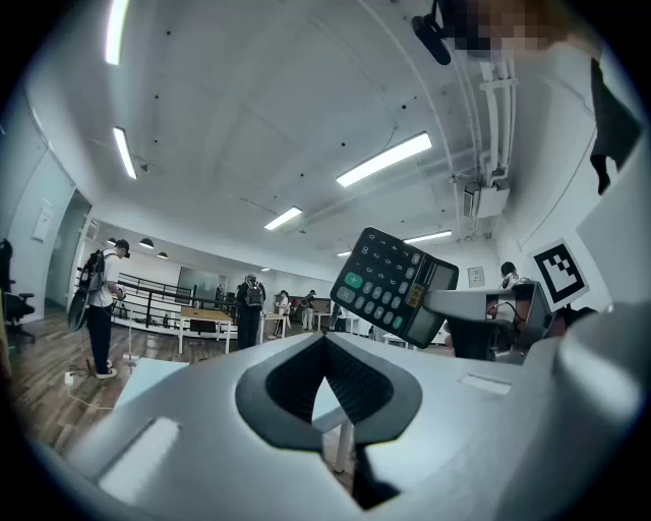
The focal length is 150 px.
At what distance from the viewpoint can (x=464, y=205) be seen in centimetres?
213.9

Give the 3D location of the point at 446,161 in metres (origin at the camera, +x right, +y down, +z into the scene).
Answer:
(1.997, -1.602, 1.913)

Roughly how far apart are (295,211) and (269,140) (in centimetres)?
125.4

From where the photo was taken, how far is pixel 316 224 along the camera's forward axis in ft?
14.26

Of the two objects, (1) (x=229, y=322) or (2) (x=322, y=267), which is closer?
(1) (x=229, y=322)

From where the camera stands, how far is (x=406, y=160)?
212.2 centimetres

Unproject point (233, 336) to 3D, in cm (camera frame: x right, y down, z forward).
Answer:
(-237.4, 203.1, 332.2)

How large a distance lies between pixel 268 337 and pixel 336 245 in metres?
3.83

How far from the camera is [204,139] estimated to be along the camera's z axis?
1807mm

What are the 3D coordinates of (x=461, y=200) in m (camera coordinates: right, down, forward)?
(2.900, -1.210, 2.547)

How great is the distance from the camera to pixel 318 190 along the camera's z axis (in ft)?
10.33

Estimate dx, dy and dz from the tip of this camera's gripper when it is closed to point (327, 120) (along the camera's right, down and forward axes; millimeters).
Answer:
(5, -1951, 1597)

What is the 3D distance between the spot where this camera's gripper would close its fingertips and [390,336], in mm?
2648

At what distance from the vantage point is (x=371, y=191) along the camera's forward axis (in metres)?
2.94

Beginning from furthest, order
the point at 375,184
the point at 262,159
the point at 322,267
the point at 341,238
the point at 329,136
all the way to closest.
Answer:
the point at 322,267 → the point at 341,238 → the point at 375,184 → the point at 262,159 → the point at 329,136

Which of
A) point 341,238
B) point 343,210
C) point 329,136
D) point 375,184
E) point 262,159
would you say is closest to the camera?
point 329,136

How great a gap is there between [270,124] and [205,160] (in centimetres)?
157.7

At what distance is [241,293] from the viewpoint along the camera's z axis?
9.289 feet

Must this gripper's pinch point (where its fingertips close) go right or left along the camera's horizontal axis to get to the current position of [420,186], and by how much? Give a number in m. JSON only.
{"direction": "right", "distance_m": 1.844}

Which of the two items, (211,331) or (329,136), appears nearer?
(329,136)

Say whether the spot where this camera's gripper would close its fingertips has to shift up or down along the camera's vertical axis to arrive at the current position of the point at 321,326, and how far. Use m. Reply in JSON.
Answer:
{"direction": "down", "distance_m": 2.890}

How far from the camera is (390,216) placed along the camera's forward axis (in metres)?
3.59

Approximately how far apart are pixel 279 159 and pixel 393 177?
2.10 metres

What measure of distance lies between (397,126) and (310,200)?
2366 millimetres

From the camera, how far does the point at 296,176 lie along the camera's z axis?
2.79 metres

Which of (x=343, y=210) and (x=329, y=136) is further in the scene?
(x=343, y=210)

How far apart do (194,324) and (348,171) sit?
15.306 ft
